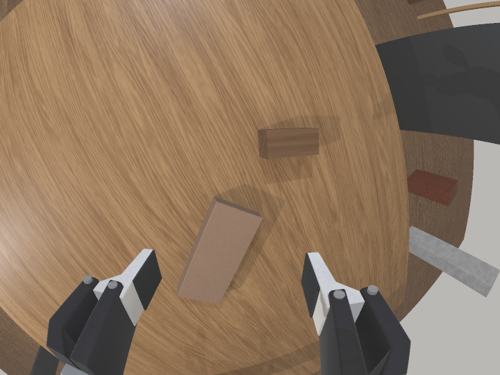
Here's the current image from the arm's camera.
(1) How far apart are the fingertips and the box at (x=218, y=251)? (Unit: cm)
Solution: 15.9
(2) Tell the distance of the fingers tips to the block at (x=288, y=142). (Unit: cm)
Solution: 17.6
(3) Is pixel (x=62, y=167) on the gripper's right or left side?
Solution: left
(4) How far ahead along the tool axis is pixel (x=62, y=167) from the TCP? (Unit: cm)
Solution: 9.9
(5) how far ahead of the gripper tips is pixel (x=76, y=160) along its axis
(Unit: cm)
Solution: 10.6
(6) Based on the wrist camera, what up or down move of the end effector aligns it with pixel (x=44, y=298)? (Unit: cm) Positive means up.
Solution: -16.6
